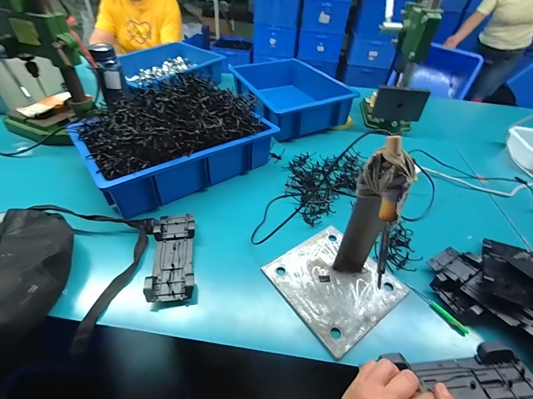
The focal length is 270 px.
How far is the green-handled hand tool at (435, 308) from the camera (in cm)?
47.5
